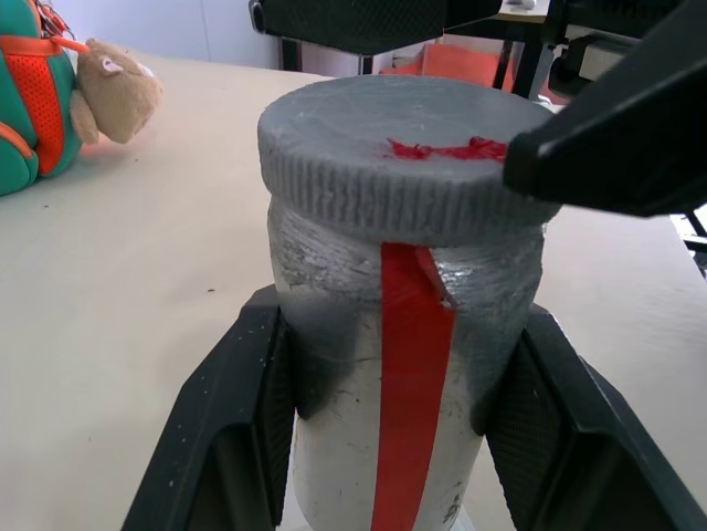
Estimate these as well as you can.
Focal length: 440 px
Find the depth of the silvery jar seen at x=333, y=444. Its depth is about 0.076 m.
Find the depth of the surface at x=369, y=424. Its depth is about 0.070 m.
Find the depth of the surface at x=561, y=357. Its depth is about 0.066 m.
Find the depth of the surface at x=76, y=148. Its depth is about 0.407 m.
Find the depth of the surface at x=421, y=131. Its depth is about 0.064 m.
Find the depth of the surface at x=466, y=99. Its depth is about 0.077 m.
